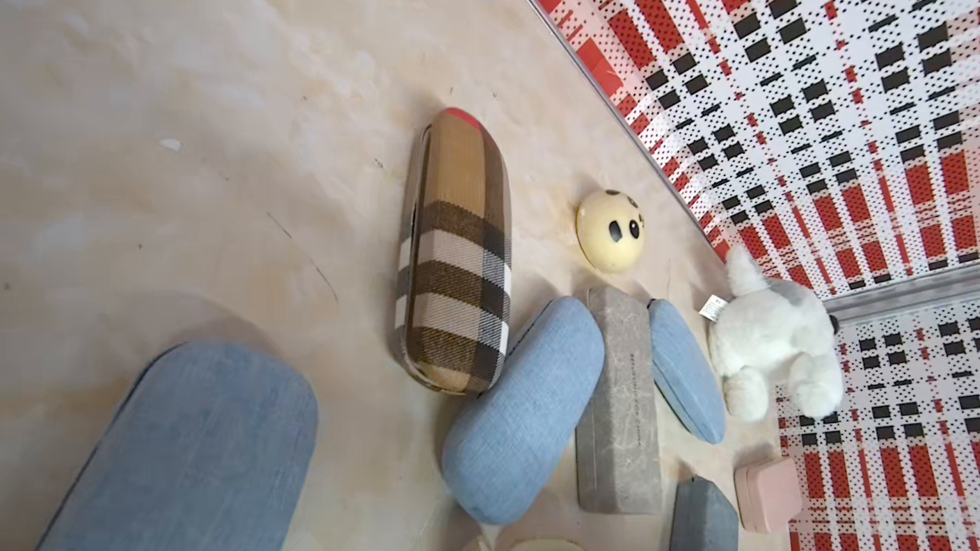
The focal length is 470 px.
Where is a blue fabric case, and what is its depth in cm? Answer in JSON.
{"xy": [685, 378], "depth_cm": 43.4}
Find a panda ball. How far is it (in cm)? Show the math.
Location: (610, 225)
Edges: (577, 233), (644, 229)
Apparent span = sqrt((644 - 577)^2 + (233 - 229)^2) = 67 px
Physical span ≈ 5.6 cm
Depth = focal length * physical span / apparent span = 470 * 5.6 / 67 = 39.3 cm
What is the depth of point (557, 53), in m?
0.450
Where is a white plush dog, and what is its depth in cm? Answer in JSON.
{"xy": [772, 335], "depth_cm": 53.1}
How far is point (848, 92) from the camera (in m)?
0.523
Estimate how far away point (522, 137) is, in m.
0.377
